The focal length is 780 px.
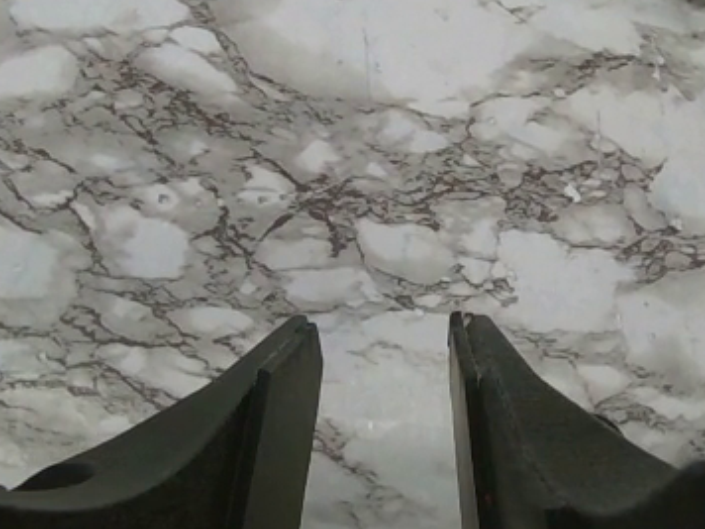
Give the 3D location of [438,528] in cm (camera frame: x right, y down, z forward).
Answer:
(3.0, 9.1, 27.0)

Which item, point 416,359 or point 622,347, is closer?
point 416,359

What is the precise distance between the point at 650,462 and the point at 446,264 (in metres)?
0.220

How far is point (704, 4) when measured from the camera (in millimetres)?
381

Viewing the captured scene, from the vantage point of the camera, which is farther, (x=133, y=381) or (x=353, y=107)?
(x=353, y=107)

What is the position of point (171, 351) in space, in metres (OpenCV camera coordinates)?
(-0.058, 0.028, 0.258)

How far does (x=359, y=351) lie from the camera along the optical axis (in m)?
0.277

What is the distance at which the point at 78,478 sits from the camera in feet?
0.245

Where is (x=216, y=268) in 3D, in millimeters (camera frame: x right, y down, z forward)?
(-46, 1, 269)

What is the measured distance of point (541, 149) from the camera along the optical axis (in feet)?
1.065

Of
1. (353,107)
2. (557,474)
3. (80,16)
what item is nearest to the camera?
(557,474)

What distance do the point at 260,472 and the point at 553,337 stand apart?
22.4 cm

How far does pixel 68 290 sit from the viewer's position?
25.3cm

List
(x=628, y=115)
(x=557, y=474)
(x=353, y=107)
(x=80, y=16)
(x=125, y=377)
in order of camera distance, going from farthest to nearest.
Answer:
1. (x=628, y=115)
2. (x=353, y=107)
3. (x=80, y=16)
4. (x=125, y=377)
5. (x=557, y=474)

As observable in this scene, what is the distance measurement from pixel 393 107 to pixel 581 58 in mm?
102

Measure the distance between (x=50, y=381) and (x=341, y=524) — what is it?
0.336 ft

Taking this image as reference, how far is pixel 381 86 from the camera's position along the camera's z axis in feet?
1.010

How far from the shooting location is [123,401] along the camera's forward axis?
0.250 metres

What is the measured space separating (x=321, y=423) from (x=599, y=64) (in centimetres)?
20.8

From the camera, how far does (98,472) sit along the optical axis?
77 mm

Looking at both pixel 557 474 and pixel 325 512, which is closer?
pixel 557 474

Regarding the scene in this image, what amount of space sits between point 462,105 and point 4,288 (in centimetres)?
18.2

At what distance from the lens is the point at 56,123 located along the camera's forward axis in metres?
0.265
